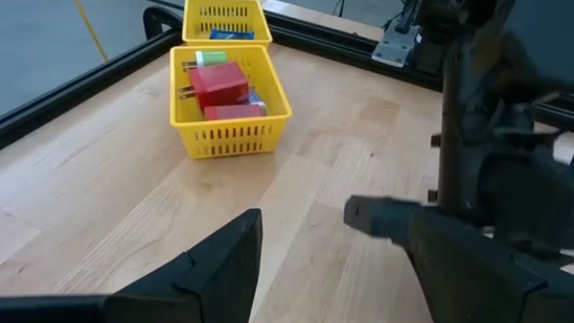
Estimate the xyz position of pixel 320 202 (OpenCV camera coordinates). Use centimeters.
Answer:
(3.3, 3.9, 32.7)

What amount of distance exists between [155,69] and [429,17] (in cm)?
38.4

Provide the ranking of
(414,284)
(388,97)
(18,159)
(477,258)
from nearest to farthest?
(477,258), (414,284), (18,159), (388,97)

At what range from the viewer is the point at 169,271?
68 mm

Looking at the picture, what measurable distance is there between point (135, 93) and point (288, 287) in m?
0.312

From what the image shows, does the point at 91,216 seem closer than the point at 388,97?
Yes

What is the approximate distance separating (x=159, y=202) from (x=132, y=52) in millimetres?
261

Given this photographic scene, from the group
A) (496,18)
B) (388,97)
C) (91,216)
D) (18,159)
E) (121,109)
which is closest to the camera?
(496,18)

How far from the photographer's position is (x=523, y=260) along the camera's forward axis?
0.066 metres

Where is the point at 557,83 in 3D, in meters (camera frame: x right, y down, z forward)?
(0.108, -0.031, 0.129)

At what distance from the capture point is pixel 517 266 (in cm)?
6.4

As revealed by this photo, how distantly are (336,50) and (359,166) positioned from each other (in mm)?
244

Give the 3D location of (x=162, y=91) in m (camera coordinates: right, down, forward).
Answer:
(-0.158, -0.089, 0.437)

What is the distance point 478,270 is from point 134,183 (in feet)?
1.036

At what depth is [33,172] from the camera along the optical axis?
12.82 inches

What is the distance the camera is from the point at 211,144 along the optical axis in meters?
0.333

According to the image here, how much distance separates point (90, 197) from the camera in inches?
12.23

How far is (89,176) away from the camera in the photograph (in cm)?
32.8

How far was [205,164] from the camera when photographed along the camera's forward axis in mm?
351

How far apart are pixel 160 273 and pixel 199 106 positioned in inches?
12.39

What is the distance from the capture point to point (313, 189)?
1.108ft

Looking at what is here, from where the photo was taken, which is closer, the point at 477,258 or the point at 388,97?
the point at 477,258

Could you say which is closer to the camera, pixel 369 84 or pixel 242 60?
pixel 242 60
